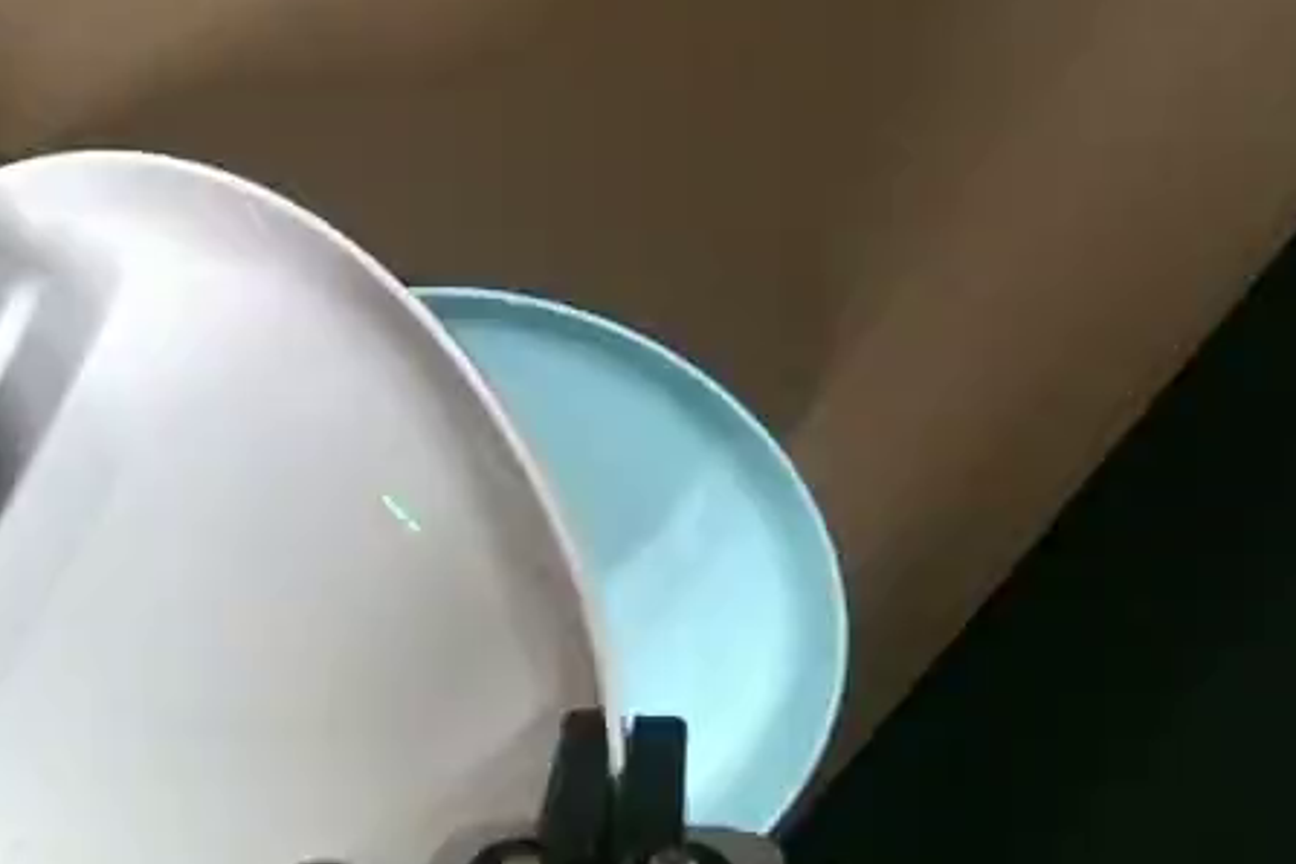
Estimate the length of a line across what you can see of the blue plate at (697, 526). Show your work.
Real size ~ 13.2 cm
Edge pixels: (572, 309), (806, 782)
Size in pixels = sqrt((806 - 572)**2 + (782 - 309)**2) = 528 px
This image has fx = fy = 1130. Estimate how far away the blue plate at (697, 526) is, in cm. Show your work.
Distance from the camera = focal length * real size / size in pixels = 1130 * 13.2 / 528 = 28.2 cm
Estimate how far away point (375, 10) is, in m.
0.241
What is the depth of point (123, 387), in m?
0.171
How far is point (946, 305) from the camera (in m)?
0.459
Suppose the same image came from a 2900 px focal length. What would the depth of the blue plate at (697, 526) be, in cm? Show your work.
Distance from the camera = focal length * real size / size in pixels = 2900 * 13.2 / 528 = 72.5 cm
